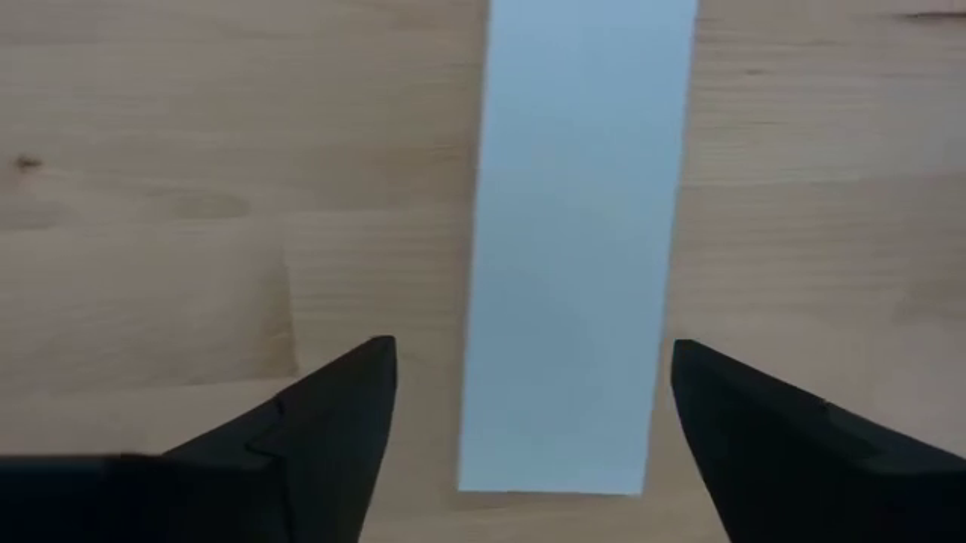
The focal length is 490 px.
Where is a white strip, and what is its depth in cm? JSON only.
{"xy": [589, 61], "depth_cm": 11.8}
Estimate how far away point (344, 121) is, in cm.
12.6
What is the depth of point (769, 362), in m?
0.14
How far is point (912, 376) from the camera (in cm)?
14.7
